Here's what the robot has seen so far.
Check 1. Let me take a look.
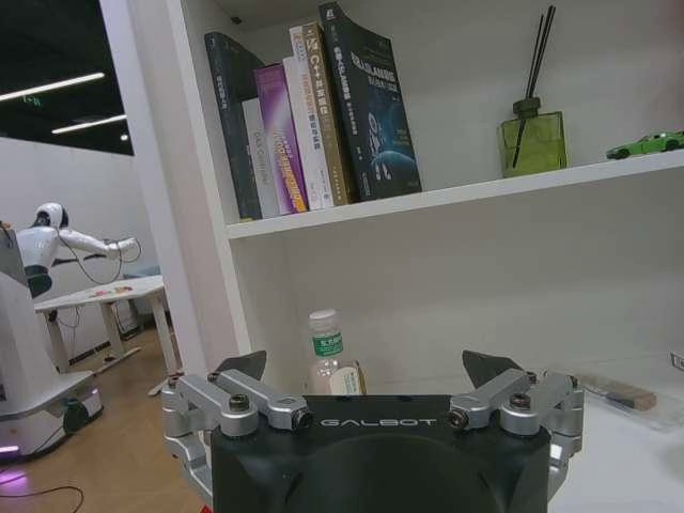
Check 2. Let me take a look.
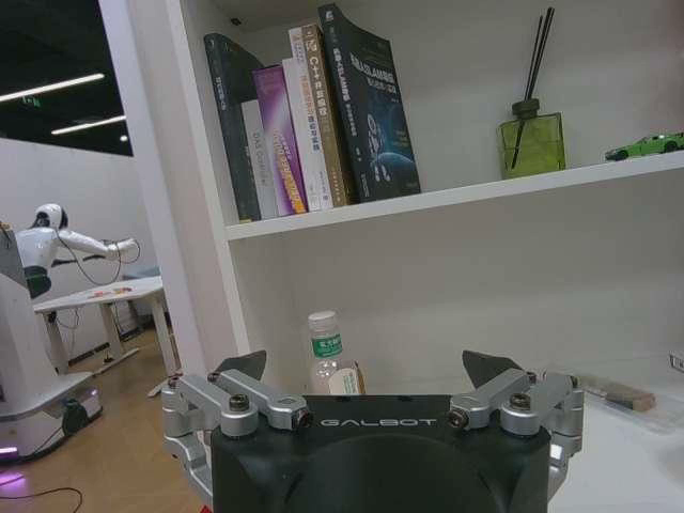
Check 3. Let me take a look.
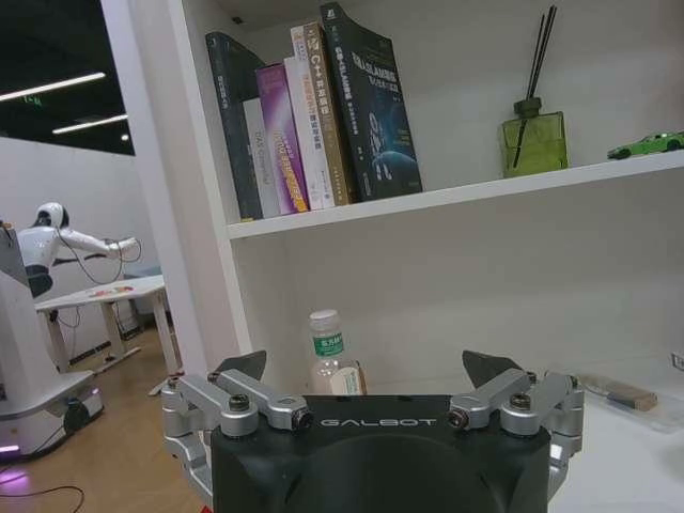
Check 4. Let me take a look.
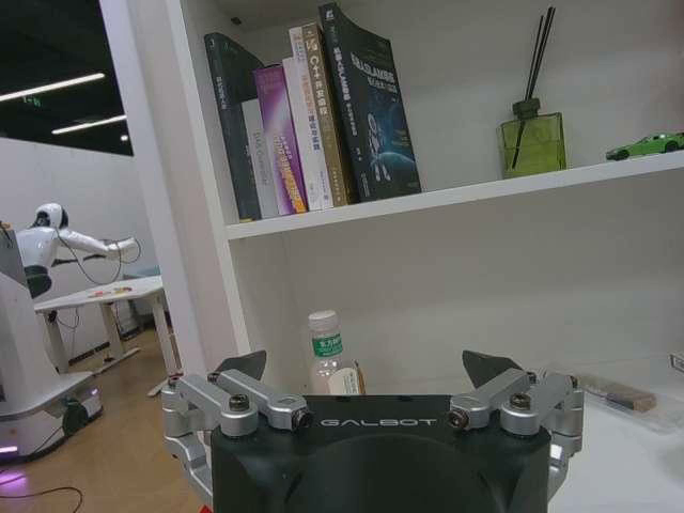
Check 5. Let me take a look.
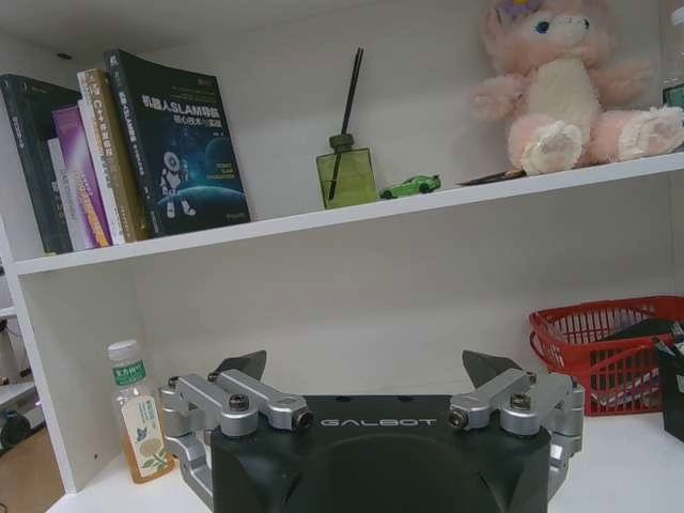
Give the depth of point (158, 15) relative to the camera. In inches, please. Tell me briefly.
Its depth is about 24.5 in.
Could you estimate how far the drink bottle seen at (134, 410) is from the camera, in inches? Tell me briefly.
Maybe 23.4 in.
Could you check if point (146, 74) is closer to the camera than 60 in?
yes
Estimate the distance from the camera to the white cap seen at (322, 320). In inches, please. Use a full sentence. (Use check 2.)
The camera is 21.1 in from the white cap seen at (322, 320).
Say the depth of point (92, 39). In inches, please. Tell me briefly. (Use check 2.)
Somewhere near 200.7 in.
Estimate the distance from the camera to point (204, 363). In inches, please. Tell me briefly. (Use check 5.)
Point (204, 363) sits about 32.4 in away.
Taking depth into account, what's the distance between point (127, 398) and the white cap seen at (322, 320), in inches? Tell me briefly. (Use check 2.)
Roughly 120.7 in.
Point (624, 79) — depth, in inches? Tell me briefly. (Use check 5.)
About 22.7 in from the camera.
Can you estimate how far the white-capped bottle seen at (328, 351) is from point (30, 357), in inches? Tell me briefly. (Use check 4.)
I'd say 101.2 in.
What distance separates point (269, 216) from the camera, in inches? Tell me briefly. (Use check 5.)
Approximately 27.0 in.
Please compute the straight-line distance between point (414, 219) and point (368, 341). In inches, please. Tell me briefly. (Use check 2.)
They're about 10.0 in apart.
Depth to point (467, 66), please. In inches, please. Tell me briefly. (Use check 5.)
I'd estimate 27.0 in.
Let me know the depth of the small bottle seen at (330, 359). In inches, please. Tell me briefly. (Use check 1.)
Somewhere near 22.9 in.
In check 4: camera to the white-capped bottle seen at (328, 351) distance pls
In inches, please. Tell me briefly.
Its depth is about 22.8 in.
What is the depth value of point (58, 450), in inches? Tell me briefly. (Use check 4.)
About 94.9 in from the camera.
